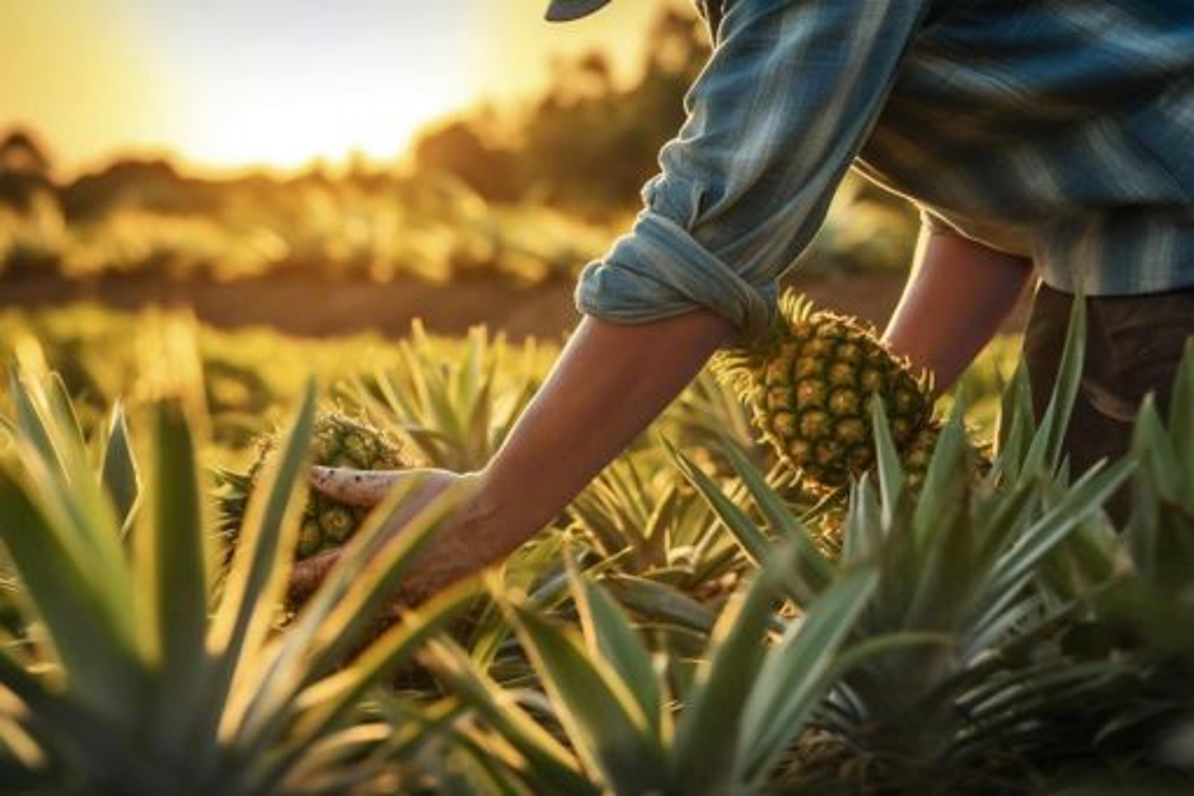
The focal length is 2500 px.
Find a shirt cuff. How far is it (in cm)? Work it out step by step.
Position in the image: (670, 282)
Edges: (586, 268), (776, 298)
Span in pixels = sqrt((776 - 586)^2 + (298 - 268)^2) = 192 px
True span: about 13.5 cm
Distance = focal length * true span / span in pixels = 2500 * 13.5 / 192 = 175.8 cm
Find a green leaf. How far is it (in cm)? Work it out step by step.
Position in the image: (261, 558)
Edges: (211, 719), (312, 382)
Span in pixels = sqrt((312 - 211)^2 + (719 - 382)^2) = 352 px
True span: about 19.6 cm
Distance = focal length * true span / span in pixels = 2500 * 19.6 / 352 = 139.2 cm
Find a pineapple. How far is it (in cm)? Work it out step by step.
Position in the image: (827, 392)
Edges: (726, 352), (930, 443)
Span in pixels = sqrt((930 - 726)^2 + (443 - 352)^2) = 223 px
True span: about 18.7 cm
Distance = focal length * true span / span in pixels = 2500 * 18.7 / 223 = 209.6 cm
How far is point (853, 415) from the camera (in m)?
2.06
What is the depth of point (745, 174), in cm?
174.2
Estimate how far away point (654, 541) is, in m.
2.28
